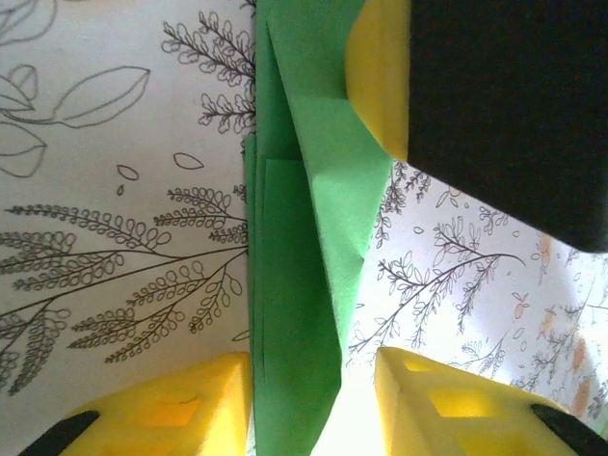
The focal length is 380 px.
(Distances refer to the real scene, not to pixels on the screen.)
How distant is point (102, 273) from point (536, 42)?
0.086 metres

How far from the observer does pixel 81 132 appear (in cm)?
7.3

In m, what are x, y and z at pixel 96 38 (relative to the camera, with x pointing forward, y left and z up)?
(0.074, 0.041, 0.037)

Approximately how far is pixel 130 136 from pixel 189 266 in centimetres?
3.1

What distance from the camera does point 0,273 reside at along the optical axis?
0.068 meters

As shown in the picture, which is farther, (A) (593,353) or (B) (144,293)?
(A) (593,353)

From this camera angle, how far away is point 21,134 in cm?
6.8

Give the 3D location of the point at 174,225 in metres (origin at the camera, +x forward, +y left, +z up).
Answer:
(0.086, 0.029, 0.001)

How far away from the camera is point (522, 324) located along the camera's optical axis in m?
0.197

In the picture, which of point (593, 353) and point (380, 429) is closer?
point (380, 429)

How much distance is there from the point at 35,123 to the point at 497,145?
0.081m

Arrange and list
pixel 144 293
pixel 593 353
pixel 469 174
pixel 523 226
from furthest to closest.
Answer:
pixel 593 353, pixel 523 226, pixel 144 293, pixel 469 174

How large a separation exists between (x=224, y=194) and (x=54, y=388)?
0.053 metres

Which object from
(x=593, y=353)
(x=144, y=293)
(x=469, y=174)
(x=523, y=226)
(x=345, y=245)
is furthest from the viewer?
(x=593, y=353)

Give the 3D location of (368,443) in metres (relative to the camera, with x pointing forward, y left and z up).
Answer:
(0.132, -0.023, -0.077)

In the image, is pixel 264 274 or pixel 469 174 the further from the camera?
pixel 264 274

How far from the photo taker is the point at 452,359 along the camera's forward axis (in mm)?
159

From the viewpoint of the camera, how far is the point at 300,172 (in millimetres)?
102

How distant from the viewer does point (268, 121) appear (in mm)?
96

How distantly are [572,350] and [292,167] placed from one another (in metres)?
0.253

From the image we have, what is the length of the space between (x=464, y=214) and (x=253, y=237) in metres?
0.099

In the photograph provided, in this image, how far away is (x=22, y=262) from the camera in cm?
7.0

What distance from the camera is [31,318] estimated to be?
0.071 metres
